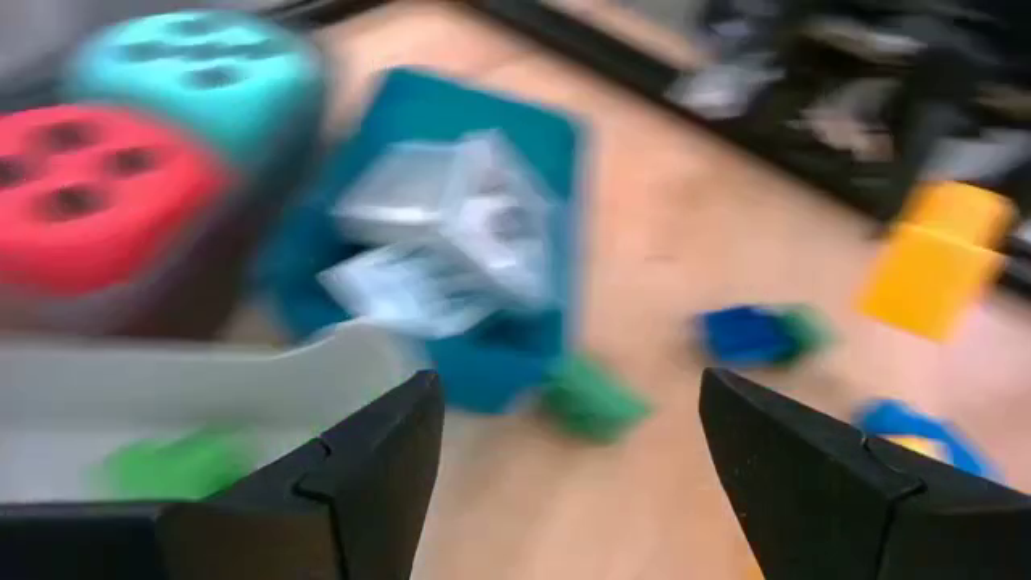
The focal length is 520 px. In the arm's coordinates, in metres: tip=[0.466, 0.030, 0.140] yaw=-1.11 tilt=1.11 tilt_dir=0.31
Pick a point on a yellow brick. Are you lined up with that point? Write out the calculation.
Yellow brick: at (936, 271)
Going straight down, the gripper lands at: (448, 566)
Error right in the picture: about 0.152 m
Error up in the picture: about 0.076 m
Picture right, in the arm's axes = (cos(yaw), sin(yaw)) = (cos(-1.11), sin(-1.11)) = (0.445, -0.896)
Picture up, in the arm's axes = (-sin(yaw), cos(yaw)) = (0.896, 0.445)
Move = error right * picture right + error up * picture up = 0.152 * (0.445, -0.896) + 0.076 * (0.896, 0.445) = (0.136, -0.102) m
Goal = tip + move = (0.466, 0.030) + (0.136, -0.102) = (0.602, -0.072) m
Length of the move = sqrt(0.136^2 + (-0.102)^2) = 0.170 m
Lined up (within 0.02 m)? 0.170 >= 0.02, so no
